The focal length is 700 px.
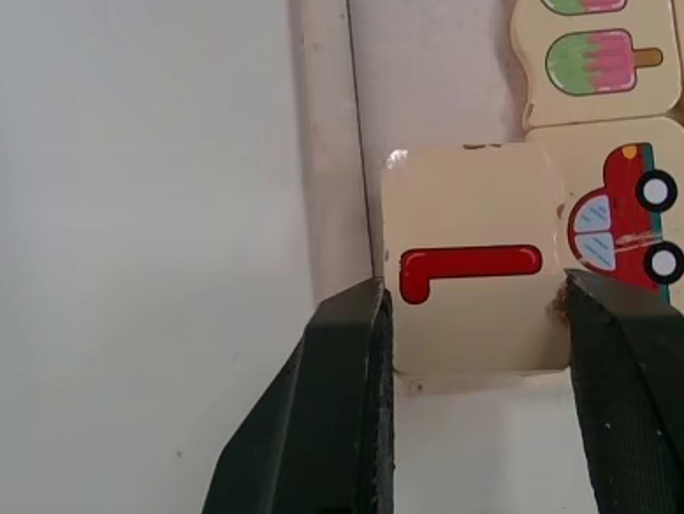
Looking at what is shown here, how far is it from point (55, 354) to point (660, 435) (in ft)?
0.33

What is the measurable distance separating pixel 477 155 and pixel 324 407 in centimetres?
4.9

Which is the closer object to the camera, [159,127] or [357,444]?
[357,444]

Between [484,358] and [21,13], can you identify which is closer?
[484,358]

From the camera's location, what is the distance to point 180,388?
12.2 cm

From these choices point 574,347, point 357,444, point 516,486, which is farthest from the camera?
point 516,486

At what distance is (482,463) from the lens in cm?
11.7

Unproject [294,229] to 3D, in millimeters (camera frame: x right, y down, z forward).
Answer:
(-8, -5, 120)

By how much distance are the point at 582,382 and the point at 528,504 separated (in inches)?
1.37

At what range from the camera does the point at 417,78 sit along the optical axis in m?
0.12

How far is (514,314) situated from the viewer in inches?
3.75

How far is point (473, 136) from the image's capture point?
114 mm

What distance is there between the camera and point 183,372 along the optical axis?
0.400 feet

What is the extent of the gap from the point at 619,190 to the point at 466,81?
32 mm

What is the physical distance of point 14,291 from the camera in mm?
125

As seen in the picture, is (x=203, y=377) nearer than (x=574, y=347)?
No

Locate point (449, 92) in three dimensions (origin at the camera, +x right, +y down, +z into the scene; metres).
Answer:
(0.018, -0.028, 0.116)

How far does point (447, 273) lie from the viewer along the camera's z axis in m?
0.10

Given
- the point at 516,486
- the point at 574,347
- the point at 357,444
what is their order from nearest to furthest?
the point at 357,444
the point at 574,347
the point at 516,486

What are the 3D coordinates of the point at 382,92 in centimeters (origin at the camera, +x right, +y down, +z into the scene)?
(0.7, -2.8, 11.8)

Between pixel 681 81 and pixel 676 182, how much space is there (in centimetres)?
1.7

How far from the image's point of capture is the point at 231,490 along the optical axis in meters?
0.07
